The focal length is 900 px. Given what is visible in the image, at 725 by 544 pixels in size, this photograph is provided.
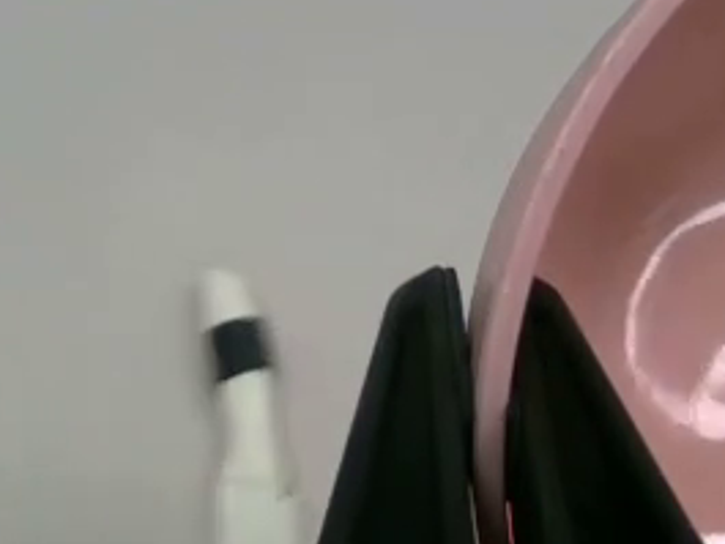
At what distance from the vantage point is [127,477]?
332mm

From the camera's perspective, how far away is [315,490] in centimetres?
33.3

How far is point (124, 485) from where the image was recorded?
33.0 centimetres

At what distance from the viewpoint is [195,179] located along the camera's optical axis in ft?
1.424

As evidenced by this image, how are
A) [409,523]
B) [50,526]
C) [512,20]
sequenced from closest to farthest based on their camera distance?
[409,523] < [50,526] < [512,20]

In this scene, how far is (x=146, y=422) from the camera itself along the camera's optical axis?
34.7cm

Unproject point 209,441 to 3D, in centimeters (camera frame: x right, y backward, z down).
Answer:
(-5.9, -34.4, 6.6)

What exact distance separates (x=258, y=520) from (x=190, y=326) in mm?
97

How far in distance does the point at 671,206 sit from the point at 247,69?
367 millimetres

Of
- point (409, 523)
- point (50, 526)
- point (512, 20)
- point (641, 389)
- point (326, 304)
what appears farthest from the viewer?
point (512, 20)

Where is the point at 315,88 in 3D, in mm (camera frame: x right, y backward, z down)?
(-24, -484, -95)

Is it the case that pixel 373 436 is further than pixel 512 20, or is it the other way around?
pixel 512 20

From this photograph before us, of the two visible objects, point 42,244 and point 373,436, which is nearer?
point 373,436

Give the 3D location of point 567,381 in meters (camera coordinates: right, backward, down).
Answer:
(0.024, -0.102, 0.013)

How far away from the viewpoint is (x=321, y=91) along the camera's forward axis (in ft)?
1.585

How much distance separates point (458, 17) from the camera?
0.539 m

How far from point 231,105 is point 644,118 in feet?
1.167

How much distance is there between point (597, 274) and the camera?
0.150 m

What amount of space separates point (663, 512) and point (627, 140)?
0.072 meters

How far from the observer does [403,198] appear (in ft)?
1.440

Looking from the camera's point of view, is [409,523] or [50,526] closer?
[409,523]

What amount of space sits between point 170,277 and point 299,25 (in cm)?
19.2
